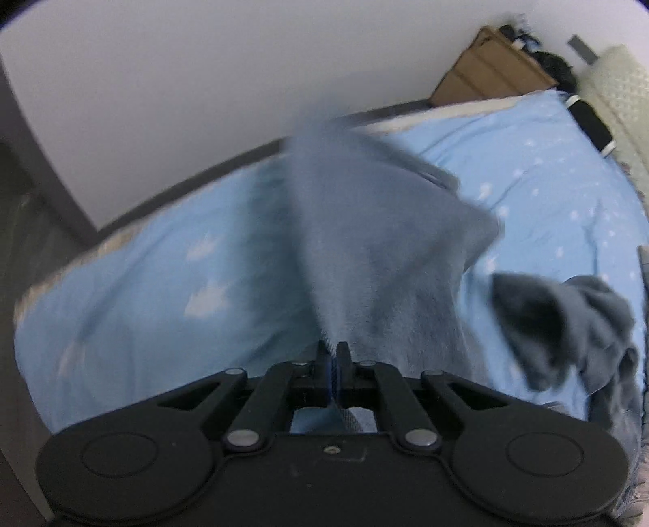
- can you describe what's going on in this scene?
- a black gripper is holding up a grey cloth that looks blurry, as if it's moving. below it is a bed with a light blue sheet, and another dark grey piece of fabric lies crumpled on the right. there's a plain pale wall behind the bed and a brown box near the top.
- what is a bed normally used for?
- it's normally used for sleeping or resting on.
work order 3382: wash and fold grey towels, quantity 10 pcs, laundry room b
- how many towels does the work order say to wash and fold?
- 10 pcs
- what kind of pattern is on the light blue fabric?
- it has pale, star-like shapes scattered across it.
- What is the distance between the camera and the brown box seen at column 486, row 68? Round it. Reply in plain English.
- The photo places the brown box seen at column 486, row 68 at a depth of 96 centimetres.
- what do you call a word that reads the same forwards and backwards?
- it's called a palindrome, like 'level'.
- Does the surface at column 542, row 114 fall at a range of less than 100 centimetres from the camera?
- yes
